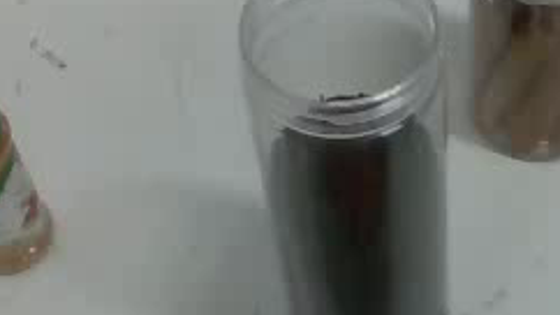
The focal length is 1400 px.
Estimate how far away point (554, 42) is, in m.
0.539
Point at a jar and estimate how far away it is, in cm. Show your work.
Position in the image: (341, 40)
Opposite edges: (264, 176), (443, 156)
Size in pixels = √((443 - 264)² + (176 - 156)²) = 180 px
Actual size ≈ 5.9 cm
Distance from the camera = focal length × actual size / size in pixels = 1400 × 5.9 / 180 = 45.9 cm
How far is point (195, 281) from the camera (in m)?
0.579
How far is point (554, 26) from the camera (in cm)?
53.1
